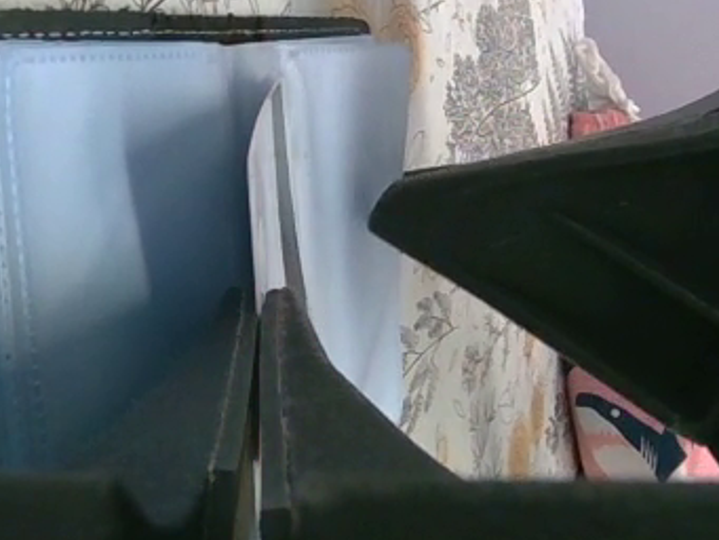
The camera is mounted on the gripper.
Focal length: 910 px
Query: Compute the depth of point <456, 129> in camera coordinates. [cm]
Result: 31.3
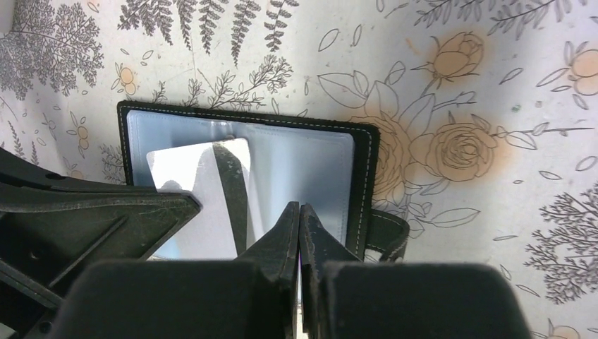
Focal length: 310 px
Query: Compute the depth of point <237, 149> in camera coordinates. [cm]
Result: 16.4
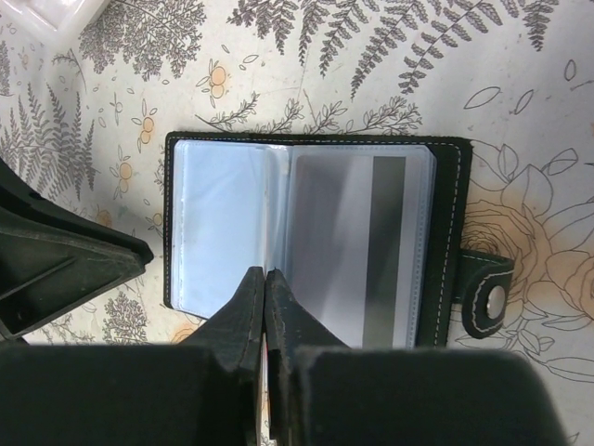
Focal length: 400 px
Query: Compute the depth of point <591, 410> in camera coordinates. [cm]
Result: 14.2
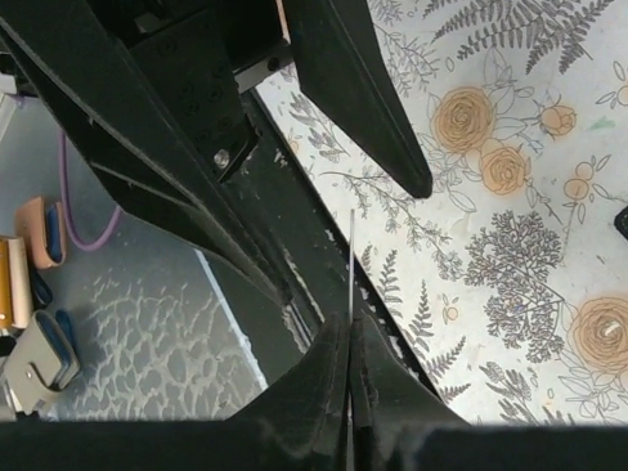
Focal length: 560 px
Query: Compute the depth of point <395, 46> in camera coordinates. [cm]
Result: 36.2
